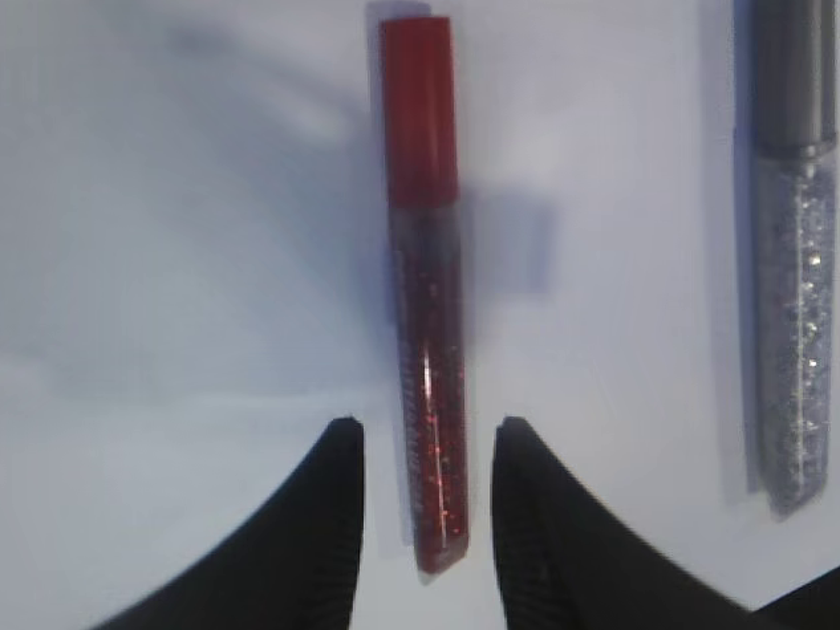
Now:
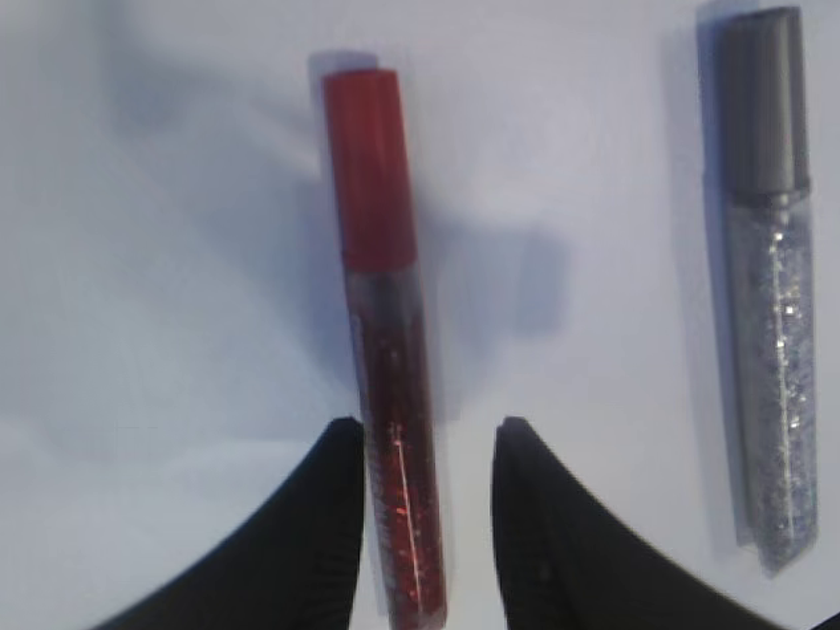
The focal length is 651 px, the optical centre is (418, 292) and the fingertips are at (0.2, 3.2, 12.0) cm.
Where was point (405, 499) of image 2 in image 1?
[435, 427]
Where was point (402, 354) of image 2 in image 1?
[440, 289]
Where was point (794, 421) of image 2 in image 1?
[809, 367]
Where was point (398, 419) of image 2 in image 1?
[433, 352]
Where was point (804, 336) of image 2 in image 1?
[824, 285]
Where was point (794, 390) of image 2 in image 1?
[811, 337]
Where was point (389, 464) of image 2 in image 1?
[423, 393]
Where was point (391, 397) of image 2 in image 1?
[427, 329]
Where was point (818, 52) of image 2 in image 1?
out of view
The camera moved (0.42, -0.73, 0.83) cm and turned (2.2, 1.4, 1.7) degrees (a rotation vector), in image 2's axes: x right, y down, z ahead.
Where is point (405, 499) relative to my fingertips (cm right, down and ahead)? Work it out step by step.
Same point in image 1: (435, 427)
Lens distortion: small
Without the rotation = (435, 427) rotated by (-2.2, -1.4, -1.7) degrees = (424, 453)
Disparity in y = 453 - 499 = -46 px
Pixels from centre = 453 - 292 = 161 px
Depth = (focal length * move down - pixels from centre * move ahead) / disparity = (651 * (-0.73) - 161 * 0.83) / (-46) = (-475.23 - 133.63) / (-46) = -608.86 / (-46) = 13.2 cm
Right of the camera = (x - centre x) * depth / focal length = (405 - 418) * 13.2 / 651 = -0.3 cm
Down from the camera = (y - centre y) * depth / focal length = (499 - 292) * 13.2 / 651 = 4.2 cm
Offset = (right, down, depth) - fingertips = (-0.3, 4.2, 13.2) - (0.2, 3.2, 12.0) = (-0.5, 1.0, 1.2) cm
Between the fingers? maybe
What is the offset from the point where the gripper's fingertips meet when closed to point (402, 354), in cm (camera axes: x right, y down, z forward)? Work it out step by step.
Same point in image 1: (440, 289)
Lens distortion: small
Without the rotation = (440, 289) rotated by (-2.2, -1.4, -1.7) degrees = (424, 314)
Disparity in y = 314 - 354 = -40 px
Pixels from centre = 314 - 292 = 22 px
Depth = (focal length * move down - pixels from centre * move ahead) / disparity = (651 * (-0.73) - 22 * 0.83) / (-40) = (-475.23 - 18.26) / (-40) = -493.49 / (-40) = 12.3 cm
Right of the camera = (x - centre x) * depth / focal length = (402 - 418) * 12.3 / 651 = -0.3 cm
Down from the camera = (y - centre y) * depth / focal length = (354 - 292) * 12.3 / 651 = 1.2 cm
Offset = (right, down, depth) - fingertips = (-0.3, 1.2, 12.3) - (0.2, 3.2, 12.0) = (-0.5, -2.0, 0.3) cm
Between the fingers? maybe
